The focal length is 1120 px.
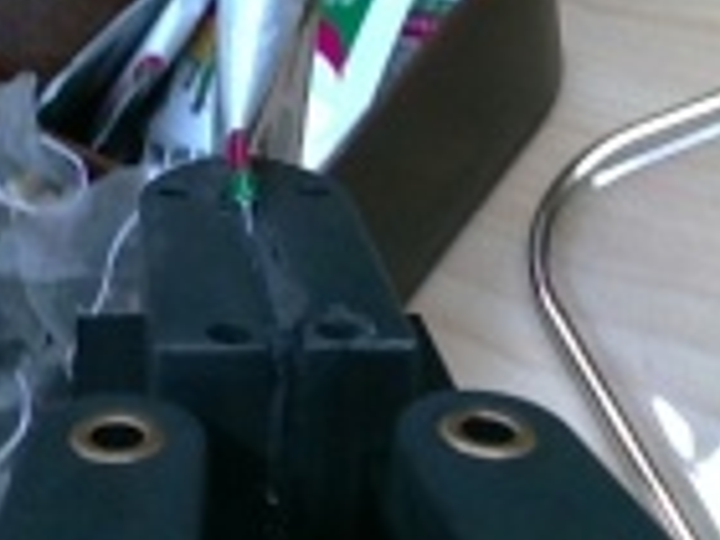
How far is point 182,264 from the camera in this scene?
3.55 inches

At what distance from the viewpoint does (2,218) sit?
234 mm

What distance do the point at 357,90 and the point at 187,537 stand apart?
0.189m

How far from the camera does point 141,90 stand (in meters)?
0.262

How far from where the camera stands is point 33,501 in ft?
0.206

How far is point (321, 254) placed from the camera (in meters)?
0.094

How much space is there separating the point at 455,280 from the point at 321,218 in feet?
0.560

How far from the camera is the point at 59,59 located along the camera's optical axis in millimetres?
303

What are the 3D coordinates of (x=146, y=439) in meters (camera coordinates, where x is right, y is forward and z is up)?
(-0.013, 0.070, -0.011)

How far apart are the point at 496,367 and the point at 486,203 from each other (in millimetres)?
45

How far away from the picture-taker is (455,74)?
240mm

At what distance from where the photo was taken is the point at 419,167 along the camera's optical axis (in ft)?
0.800

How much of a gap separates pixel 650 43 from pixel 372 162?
0.109m

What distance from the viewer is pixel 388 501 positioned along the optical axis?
0.077 meters

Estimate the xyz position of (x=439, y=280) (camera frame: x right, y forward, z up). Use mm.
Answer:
(17, 272, -2)

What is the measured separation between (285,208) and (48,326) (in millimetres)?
134

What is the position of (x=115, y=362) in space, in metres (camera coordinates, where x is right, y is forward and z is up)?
(-0.020, 0.089, -0.007)
